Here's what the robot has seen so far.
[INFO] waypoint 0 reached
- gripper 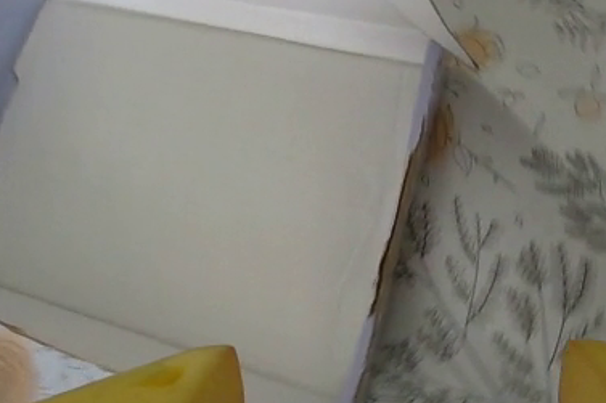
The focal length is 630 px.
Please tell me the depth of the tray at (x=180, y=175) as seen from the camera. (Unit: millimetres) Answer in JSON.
{"estimate_mm": 259}
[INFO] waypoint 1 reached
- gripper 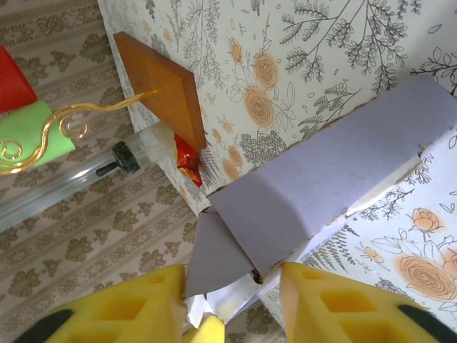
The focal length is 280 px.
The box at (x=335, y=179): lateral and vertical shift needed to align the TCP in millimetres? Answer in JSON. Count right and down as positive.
{"right_mm": 38, "down_mm": -26}
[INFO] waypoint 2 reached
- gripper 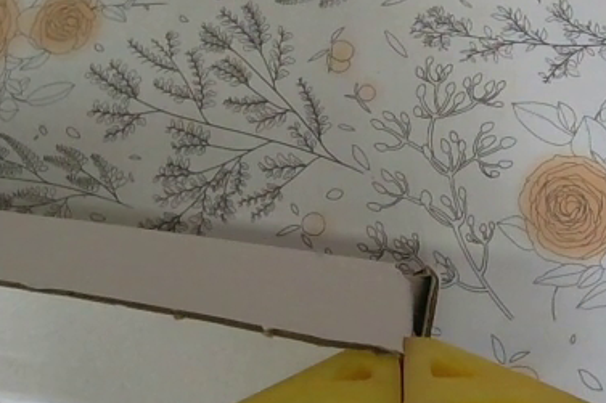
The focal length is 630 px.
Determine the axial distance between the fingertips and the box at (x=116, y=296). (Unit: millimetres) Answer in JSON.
{"estimate_mm": 14}
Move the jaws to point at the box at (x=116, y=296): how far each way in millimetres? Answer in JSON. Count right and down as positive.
{"right_mm": -47, "down_mm": -3}
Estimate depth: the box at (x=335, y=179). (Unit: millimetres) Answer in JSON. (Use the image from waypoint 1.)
{"estimate_mm": 102}
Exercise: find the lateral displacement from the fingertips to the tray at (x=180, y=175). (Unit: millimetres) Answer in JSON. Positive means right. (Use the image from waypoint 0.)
{"right_mm": -88}
